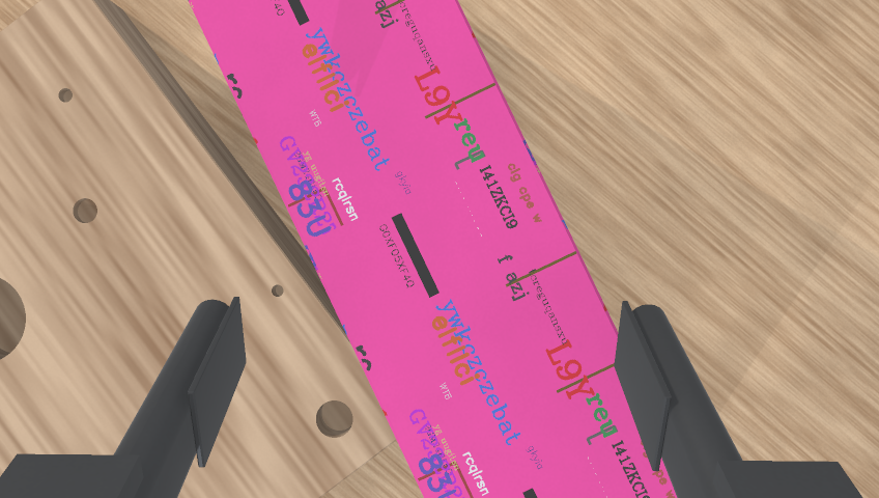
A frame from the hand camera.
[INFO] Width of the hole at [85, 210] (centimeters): 0.9
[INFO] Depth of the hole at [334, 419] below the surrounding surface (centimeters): 1.1
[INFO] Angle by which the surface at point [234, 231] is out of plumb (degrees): 90
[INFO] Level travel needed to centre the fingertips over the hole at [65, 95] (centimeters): 15.4
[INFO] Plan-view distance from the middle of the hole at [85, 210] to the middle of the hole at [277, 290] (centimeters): 7.5
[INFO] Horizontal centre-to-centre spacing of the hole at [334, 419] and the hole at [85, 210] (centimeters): 11.6
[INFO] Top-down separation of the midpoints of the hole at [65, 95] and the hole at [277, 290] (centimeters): 10.4
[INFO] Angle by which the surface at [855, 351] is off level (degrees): 0
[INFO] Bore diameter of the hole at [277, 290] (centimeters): 0.4
